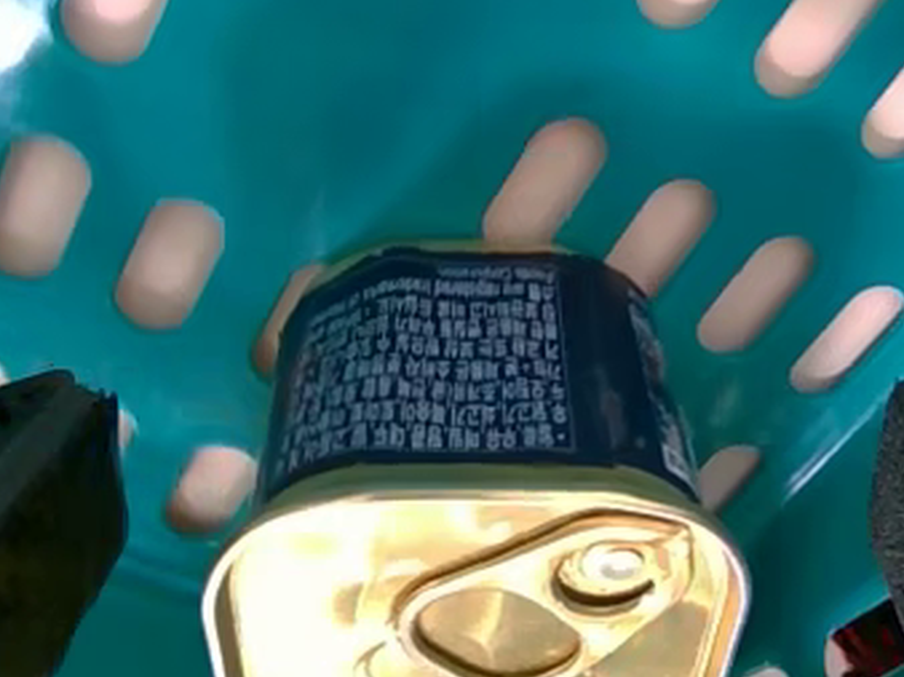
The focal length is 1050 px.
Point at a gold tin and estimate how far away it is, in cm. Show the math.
Position in the image: (469, 651)
Edges: (207, 606), (742, 606)
Size in pixels = 742 - 207 = 535 px
Physical size ≈ 5.8 cm
Distance from the camera = focal length · physical size / size in pixels = 1050 · 5.8 / 535 = 11.4 cm
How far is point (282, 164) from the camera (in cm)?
13.4
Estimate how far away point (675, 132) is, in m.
0.14
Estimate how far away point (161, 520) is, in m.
0.17
